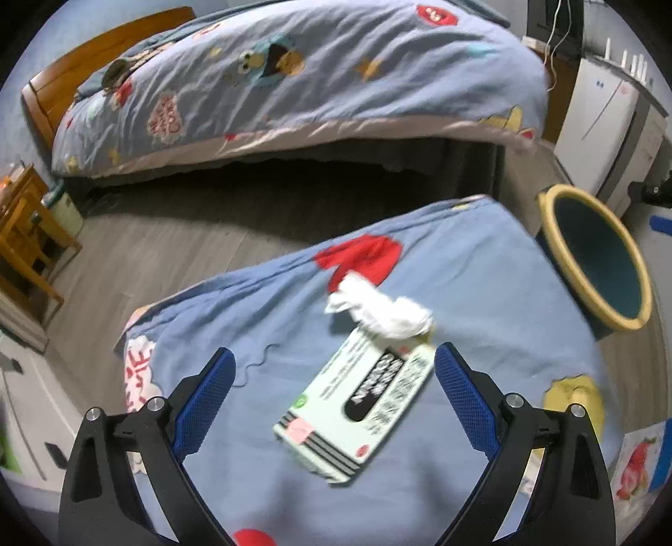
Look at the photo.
How far apart are pixel <494, 111> and the pale green carton at <357, 403> in real space, point to point? A rough figure will do.
Answer: 367 mm.
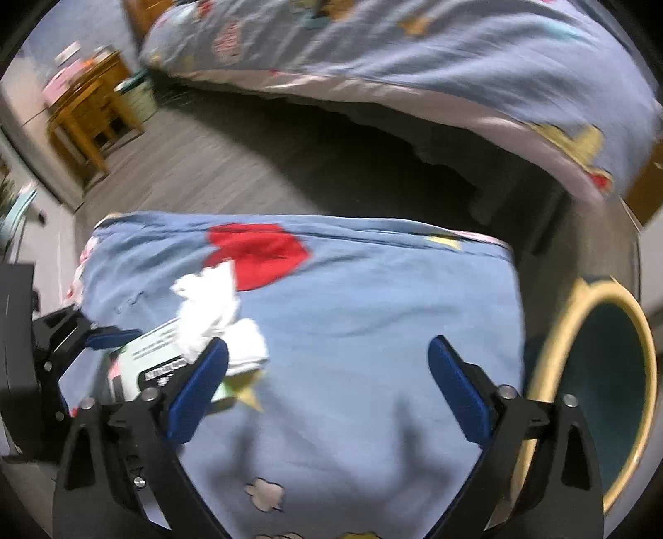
How far apart are the tissue at <211, 303> and pixel <303, 227> in real space, point to point? A rough figure will do.
Answer: 94 mm.
